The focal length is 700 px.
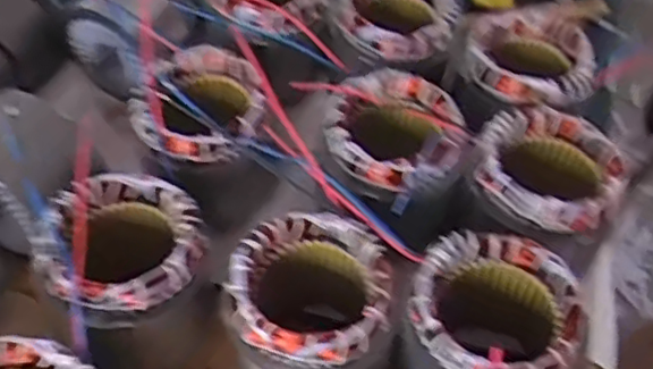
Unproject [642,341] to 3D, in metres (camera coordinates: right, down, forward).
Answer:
(0.605, 0.299, 1.360)

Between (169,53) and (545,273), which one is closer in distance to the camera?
(545,273)

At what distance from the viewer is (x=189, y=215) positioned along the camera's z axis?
25.21 inches

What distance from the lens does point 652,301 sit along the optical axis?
1.842 m

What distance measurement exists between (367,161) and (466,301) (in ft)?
0.656

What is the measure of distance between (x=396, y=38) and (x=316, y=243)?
275mm

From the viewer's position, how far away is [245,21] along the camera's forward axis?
82.8 centimetres

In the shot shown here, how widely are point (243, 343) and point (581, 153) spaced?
0.416 meters

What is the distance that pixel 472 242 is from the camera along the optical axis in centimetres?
63.4

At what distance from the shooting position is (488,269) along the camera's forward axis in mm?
649

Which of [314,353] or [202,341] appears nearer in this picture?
[314,353]

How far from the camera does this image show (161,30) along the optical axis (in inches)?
35.73

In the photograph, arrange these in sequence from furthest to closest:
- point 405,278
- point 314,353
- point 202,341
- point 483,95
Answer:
point 483,95 → point 202,341 → point 405,278 → point 314,353

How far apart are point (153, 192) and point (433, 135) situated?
31.6 centimetres

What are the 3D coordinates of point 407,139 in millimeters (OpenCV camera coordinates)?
(94, -53, 810)

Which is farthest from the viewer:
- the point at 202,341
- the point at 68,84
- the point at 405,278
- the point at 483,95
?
the point at 68,84

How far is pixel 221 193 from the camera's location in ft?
2.540

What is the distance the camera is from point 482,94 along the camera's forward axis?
2.683 ft

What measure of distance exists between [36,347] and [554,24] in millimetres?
660

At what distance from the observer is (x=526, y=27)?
0.854 m

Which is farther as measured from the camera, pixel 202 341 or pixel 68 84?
pixel 68 84

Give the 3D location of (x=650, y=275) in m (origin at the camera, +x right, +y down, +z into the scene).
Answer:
(0.836, 0.233, 1.827)

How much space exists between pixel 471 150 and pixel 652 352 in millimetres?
862
